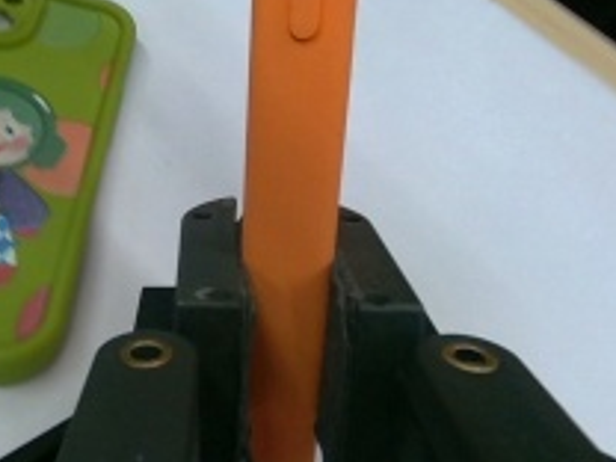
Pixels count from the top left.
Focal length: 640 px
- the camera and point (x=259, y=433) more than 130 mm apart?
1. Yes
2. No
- 2
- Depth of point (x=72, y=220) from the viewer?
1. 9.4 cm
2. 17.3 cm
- 2
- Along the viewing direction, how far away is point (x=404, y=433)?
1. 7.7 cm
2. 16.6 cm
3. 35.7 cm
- 1
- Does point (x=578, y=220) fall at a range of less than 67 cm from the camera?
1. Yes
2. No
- 1
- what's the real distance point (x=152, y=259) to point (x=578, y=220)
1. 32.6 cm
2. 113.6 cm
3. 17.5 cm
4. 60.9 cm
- 3
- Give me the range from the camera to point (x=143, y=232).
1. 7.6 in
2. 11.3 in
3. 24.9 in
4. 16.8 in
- 1
